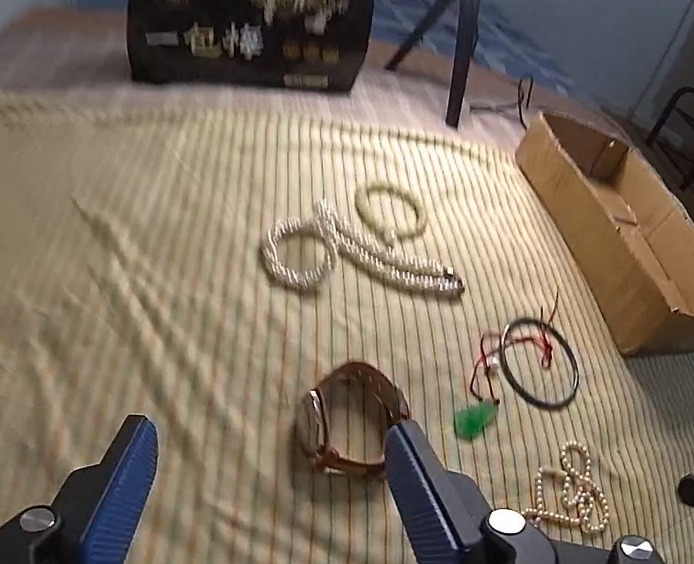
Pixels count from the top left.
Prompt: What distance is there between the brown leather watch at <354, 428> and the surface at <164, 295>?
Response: About 13.1 cm.

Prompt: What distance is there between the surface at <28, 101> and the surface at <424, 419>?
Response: About 41.7 cm.

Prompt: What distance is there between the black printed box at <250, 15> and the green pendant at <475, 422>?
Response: About 39.3 cm.

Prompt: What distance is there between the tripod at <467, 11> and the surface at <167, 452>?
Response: About 50.2 cm.

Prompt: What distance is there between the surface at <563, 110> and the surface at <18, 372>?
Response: About 78.0 cm.

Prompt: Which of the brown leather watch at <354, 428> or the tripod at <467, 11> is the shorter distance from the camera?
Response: That would be the brown leather watch.

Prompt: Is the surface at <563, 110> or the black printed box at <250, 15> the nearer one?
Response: That would be the black printed box at <250, 15>.

